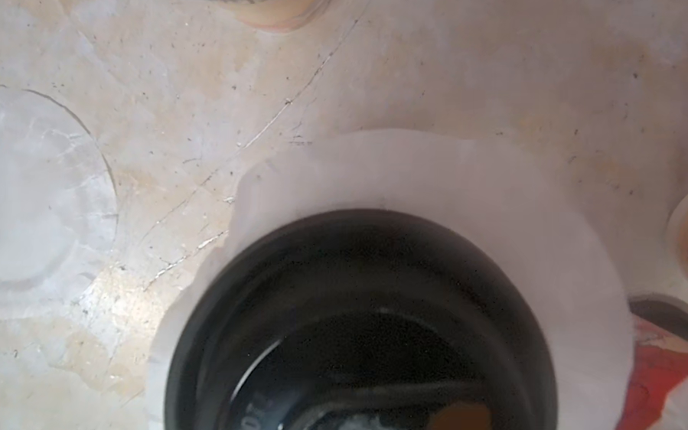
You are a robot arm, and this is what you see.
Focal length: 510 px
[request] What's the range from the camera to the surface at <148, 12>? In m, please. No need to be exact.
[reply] Approx. 0.27 m.
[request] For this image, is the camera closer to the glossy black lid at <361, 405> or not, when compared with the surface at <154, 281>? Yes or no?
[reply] Yes.
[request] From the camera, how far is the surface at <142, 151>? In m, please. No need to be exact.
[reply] Approx. 0.28 m.
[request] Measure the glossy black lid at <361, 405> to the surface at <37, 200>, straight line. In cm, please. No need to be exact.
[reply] Approx. 25 cm.
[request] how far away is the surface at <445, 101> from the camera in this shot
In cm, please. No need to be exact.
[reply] Approx. 28 cm.
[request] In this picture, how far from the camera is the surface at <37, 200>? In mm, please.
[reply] Approx. 281 mm.
